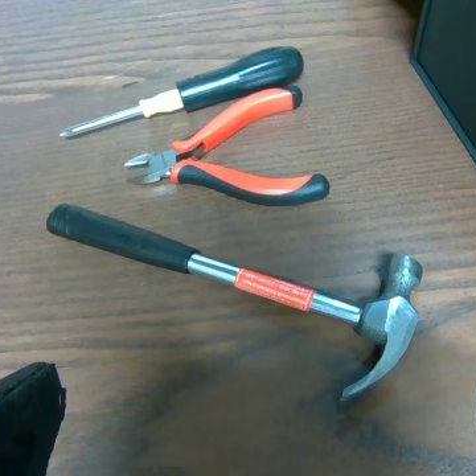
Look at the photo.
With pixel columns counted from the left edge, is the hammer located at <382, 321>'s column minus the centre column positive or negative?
Positive.
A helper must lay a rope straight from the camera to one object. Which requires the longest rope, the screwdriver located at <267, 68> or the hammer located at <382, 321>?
The screwdriver.
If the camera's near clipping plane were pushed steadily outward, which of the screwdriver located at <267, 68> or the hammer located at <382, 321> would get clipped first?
The hammer.
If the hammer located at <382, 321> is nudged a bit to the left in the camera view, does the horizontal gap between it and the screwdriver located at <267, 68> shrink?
Yes.
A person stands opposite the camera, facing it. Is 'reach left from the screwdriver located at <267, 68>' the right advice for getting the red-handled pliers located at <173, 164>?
No.
